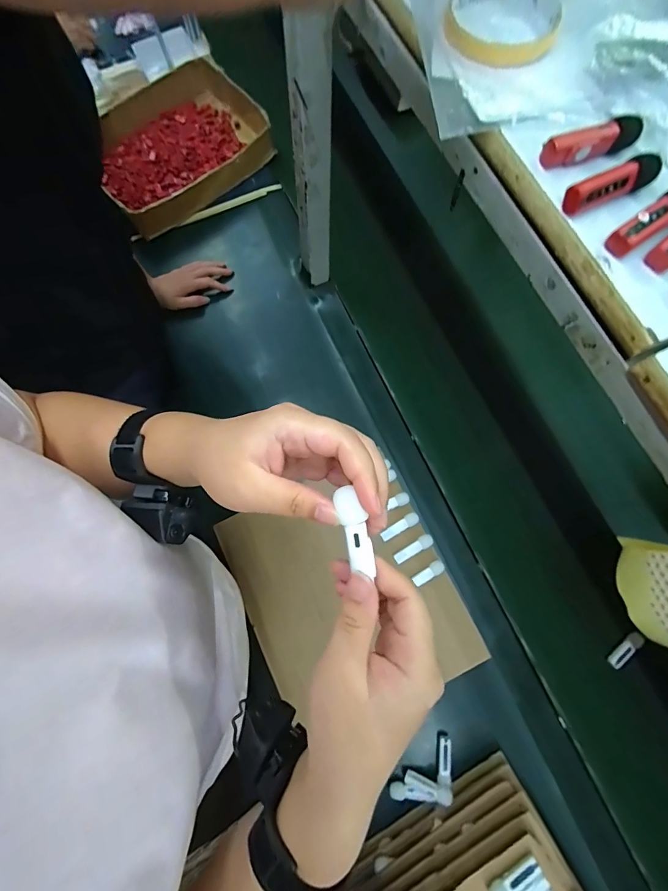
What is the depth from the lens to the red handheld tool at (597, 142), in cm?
24.1
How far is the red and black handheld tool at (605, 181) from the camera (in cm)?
23.0
